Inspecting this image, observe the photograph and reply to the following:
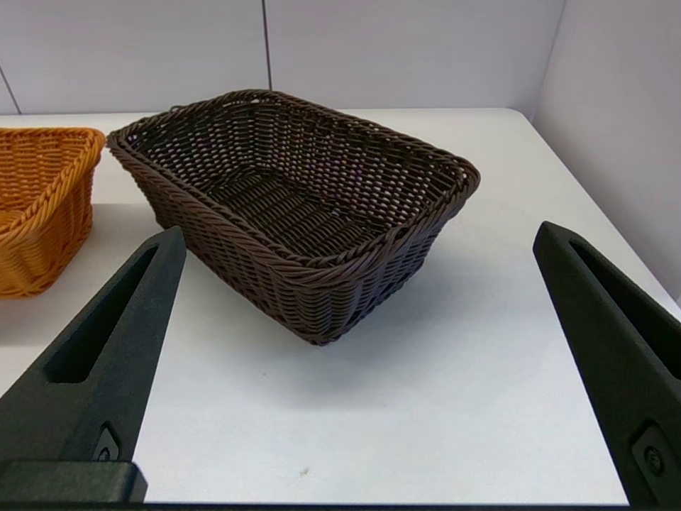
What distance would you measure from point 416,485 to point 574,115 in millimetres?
594

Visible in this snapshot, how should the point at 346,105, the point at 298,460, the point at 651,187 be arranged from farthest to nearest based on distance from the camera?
the point at 346,105, the point at 651,187, the point at 298,460

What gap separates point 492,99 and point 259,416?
0.669 meters

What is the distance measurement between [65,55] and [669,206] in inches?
33.95

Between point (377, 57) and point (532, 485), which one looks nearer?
point (532, 485)

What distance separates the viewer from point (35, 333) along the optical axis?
378mm

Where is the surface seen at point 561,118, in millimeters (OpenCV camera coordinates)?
(333, -208, 727)

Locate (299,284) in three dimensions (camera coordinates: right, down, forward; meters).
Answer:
(-0.030, 0.020, 0.321)

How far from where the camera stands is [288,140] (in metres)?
0.560

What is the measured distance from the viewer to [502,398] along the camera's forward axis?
37.6 centimetres

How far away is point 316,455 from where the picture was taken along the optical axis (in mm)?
324

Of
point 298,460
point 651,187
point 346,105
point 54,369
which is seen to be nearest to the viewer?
point 54,369

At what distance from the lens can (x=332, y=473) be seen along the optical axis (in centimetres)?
31.5

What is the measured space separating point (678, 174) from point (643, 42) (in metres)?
0.168

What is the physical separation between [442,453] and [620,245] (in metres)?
0.352

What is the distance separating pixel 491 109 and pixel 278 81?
14.44 inches

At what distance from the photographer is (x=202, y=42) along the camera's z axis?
0.696 meters

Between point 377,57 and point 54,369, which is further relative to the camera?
point 377,57

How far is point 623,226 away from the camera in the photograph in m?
0.592

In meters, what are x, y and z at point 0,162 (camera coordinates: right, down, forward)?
(-0.405, -0.114, 0.484)

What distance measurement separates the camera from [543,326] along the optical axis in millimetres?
438

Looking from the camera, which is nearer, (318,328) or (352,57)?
(318,328)

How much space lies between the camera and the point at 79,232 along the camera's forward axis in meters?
0.461
